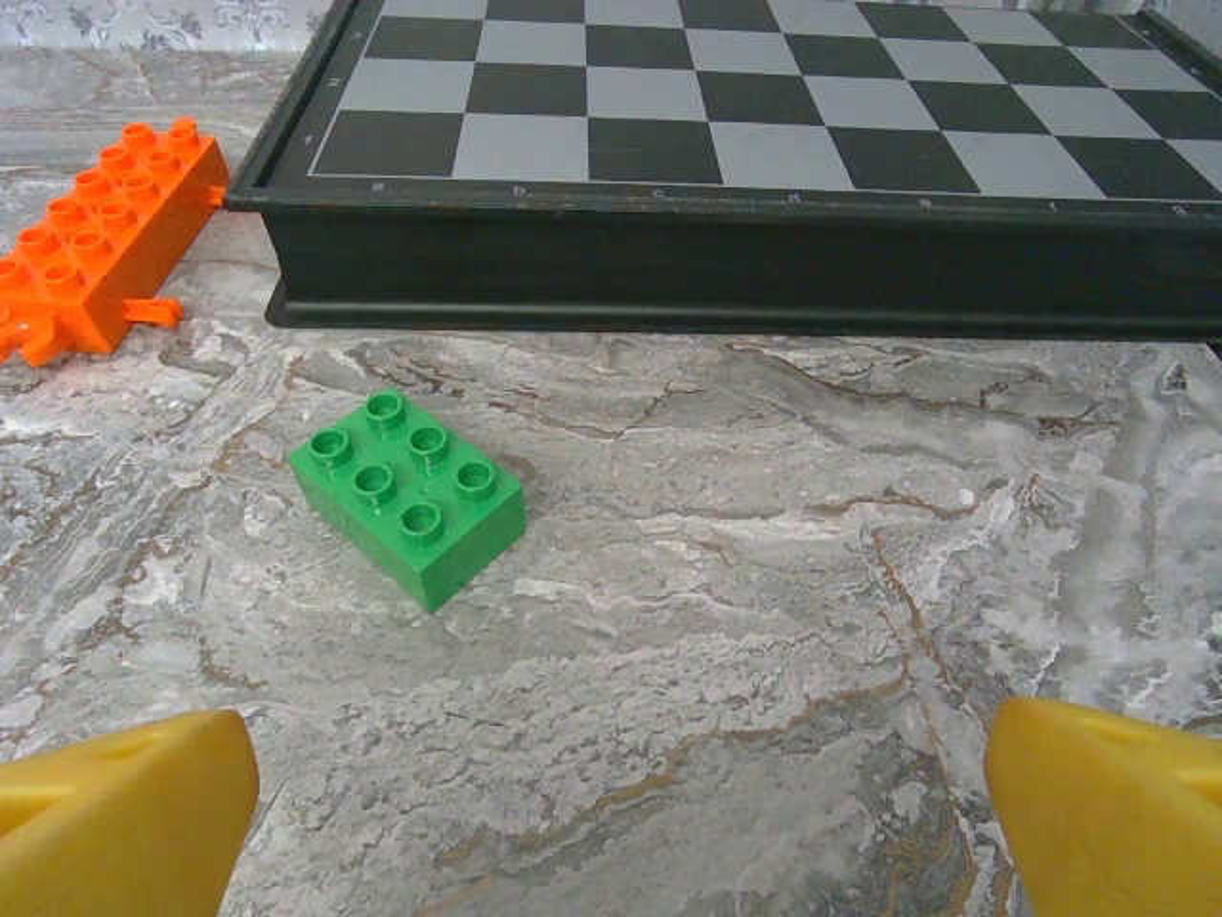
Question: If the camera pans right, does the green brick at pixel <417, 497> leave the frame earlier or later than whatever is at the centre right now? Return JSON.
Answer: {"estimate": "earlier"}

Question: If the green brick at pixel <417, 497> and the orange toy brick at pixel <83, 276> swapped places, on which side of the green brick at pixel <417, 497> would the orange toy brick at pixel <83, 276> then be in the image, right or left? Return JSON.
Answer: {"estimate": "right"}

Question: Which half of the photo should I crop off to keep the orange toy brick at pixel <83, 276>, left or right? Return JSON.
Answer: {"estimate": "right"}

